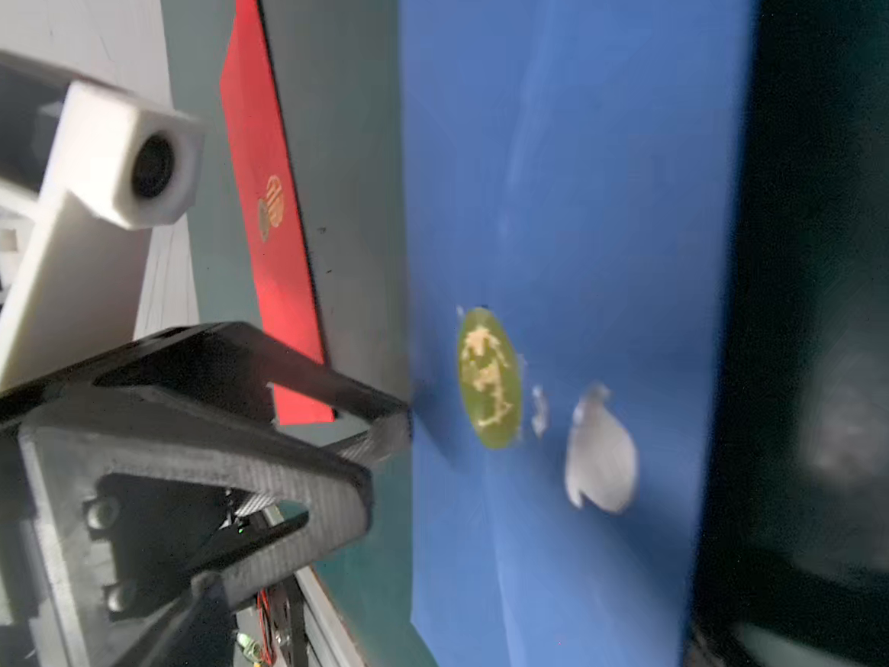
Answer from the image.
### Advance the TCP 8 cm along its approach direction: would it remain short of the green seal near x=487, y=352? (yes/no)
No.

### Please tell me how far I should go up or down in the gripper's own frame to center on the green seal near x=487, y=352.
It's 2.1 cm up.

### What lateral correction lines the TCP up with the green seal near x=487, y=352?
Just about 1.6 cm right.

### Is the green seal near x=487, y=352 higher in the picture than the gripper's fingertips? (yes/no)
Yes.

